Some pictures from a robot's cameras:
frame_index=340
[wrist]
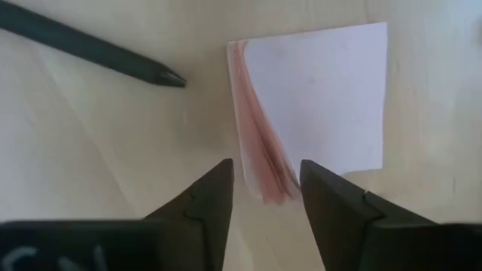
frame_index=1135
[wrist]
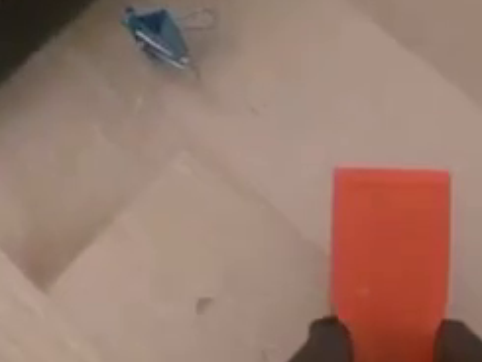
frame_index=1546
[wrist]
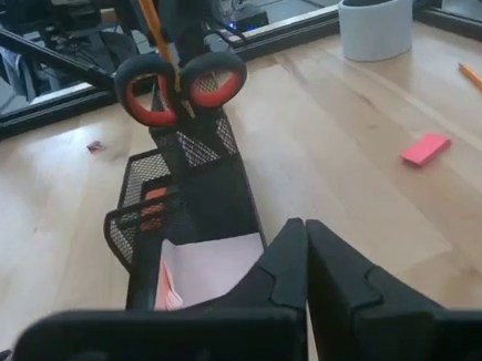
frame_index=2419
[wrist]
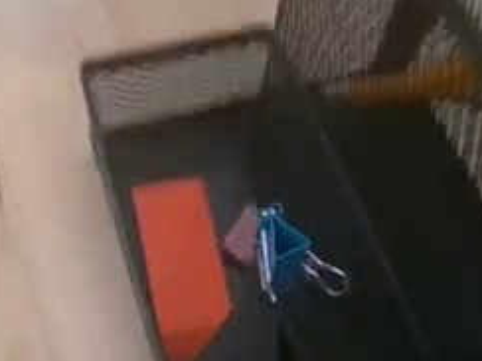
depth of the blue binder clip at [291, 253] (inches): 6.7
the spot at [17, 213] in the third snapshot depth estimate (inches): 16.2
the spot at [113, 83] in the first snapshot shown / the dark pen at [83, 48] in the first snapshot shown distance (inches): 0.6
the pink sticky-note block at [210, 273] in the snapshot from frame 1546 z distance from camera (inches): 9.7
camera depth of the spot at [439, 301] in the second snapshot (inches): 3.9
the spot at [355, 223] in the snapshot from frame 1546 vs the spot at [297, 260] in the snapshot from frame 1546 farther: spot at [355, 223] in the snapshot from frame 1546
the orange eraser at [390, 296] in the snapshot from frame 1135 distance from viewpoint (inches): 3.9
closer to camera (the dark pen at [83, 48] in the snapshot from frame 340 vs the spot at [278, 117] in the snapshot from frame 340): dark pen at [83, 48] in the snapshot from frame 340
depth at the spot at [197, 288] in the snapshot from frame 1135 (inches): 5.6
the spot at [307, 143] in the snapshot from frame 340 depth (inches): 5.0
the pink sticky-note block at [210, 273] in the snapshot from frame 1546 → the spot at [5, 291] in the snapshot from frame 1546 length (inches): 7.3
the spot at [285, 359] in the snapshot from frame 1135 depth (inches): 5.2
